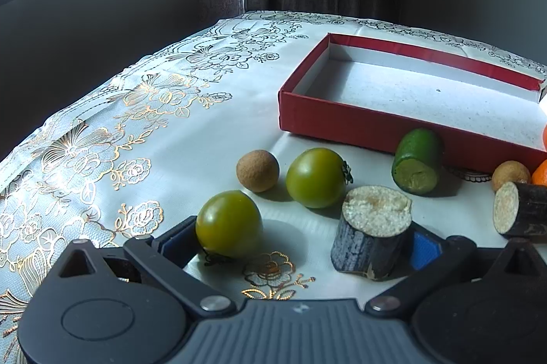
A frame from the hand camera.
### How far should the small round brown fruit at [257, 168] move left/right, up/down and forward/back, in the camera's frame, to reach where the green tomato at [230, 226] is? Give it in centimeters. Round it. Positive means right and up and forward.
(-1, -2, -4)

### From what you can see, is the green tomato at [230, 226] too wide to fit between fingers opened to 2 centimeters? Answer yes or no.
Yes.

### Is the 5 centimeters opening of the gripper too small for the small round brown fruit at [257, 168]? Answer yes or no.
No.

